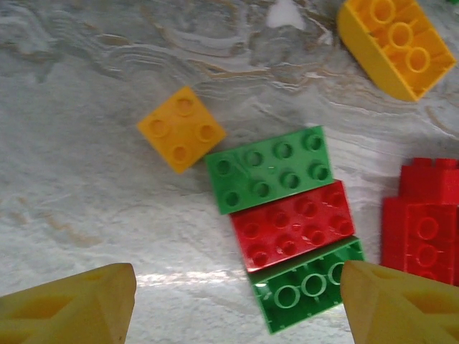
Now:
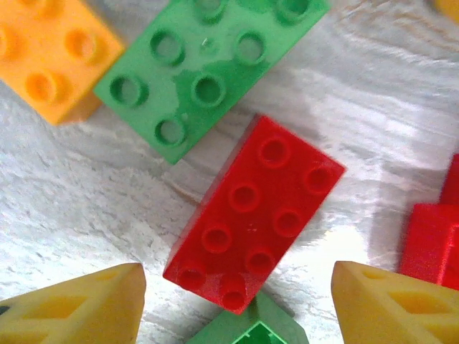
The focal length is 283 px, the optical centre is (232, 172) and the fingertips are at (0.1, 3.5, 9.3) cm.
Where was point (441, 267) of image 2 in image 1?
[405, 236]
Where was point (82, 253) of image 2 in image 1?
[172, 255]
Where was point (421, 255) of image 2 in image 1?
[393, 232]
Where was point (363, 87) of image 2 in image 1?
[344, 131]
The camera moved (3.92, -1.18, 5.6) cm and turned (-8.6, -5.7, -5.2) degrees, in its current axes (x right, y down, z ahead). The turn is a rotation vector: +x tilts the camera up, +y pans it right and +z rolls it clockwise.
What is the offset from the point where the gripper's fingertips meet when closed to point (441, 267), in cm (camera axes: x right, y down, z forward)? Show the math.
Same point in image 1: (405, 236)
Lens distortion: small
Without the rotation = (405, 236) rotated by (8.6, 5.7, 5.2) degrees = (436, 213)
Disparity in y = 213 − 267 = -54 px
Pixels from centre = 213 − 172 = 41 px
Depth = (focal length × move down − pixels from centre × move ahead) ÷ disparity = (283 × (-1.18) − 41 × 5.6) ÷ (-54) = (-333.94 − 229.6) ÷ (-54) = -563.54 ÷ (-54) = 10.4 cm
Right of the camera ≈ 7.8 cm
Down from the camera ≈ 3.6 cm
Offset = (right, down, depth) − fingertips = (7.8, 3.6, 10.4) − (0.1, 3.5, 9.3) = (7.7, 0.1, 1.1) cm
Would the fingertips close on that exact spot? no
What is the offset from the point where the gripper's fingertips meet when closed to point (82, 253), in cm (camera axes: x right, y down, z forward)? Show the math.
Same point in image 1: (172, 255)
Lens distortion: small
Without the rotation = (172, 255) rotated by (8.6, 5.7, 5.2) degrees = (197, 205)
Disparity in x = 197 − 82 = 115 px
Pixels from centre = 197 − 232 = -35 px
Depth = (focal length × move right − pixels from centre × move ahead) ÷ disparity = (283 × 3.92 − (-35) × 5.6) ÷ 115 = (1109.36 − (-196)) ÷ 115 = 1305.36 ÷ 115 = 11.4 cm
Right of the camera = (x − centre x) × depth ÷ focal length = (82 − 232) × 11.4 ÷ 283 = -6.0 cm
Down from the camera = (y − centre y) × depth ÷ focal length = (253 − 172) × 11.4 ÷ 283 = 3.3 cm
Offset = (right, down, depth) − fingertips = (-6.0, 3.3, 11.4) − (0.1, 3.5, 9.3) = (-6.1, -0.2, 2.1) cm
Would the fingertips close on that exact spot? no
